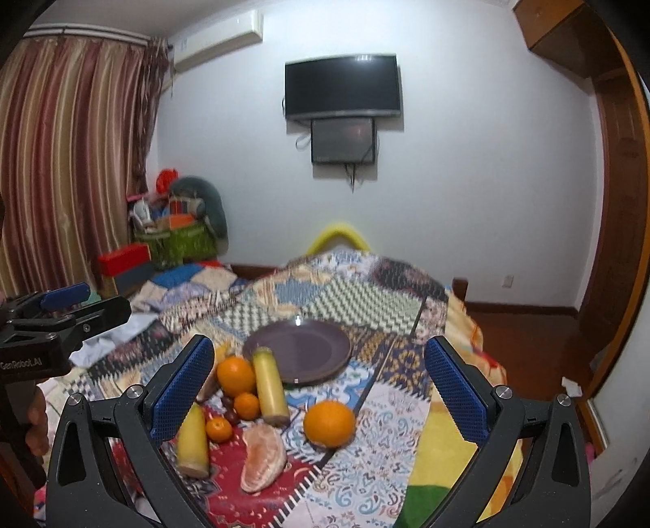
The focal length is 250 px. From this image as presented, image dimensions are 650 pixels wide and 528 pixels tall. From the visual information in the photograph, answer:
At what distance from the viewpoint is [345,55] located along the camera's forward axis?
113.5 centimetres

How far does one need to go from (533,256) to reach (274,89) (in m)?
2.154

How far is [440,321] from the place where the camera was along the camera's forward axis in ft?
1.793

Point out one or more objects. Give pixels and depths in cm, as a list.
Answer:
- lone orange [329,423]: 24.6 cm
- purple plate [299,351]: 43.5 cm

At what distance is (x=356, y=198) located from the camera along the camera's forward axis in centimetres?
152.9

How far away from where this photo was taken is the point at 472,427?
6.4cm

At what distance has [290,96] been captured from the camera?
4.331ft

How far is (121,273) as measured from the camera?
0.948 m

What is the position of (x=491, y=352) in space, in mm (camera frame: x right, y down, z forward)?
(1027, 489, 1166)

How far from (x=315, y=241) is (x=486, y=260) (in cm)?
118.6

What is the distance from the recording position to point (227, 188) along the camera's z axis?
5.675 feet

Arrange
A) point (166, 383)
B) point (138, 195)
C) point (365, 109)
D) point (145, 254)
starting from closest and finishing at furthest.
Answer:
point (166, 383), point (145, 254), point (365, 109), point (138, 195)

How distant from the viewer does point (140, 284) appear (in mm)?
1041

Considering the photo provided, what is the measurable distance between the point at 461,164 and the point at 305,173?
1.005 metres

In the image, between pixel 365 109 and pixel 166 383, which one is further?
pixel 365 109

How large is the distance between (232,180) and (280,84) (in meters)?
0.786

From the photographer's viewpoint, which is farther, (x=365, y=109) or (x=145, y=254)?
(x=365, y=109)

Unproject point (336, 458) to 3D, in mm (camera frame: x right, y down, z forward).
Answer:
(22, 219, 232)
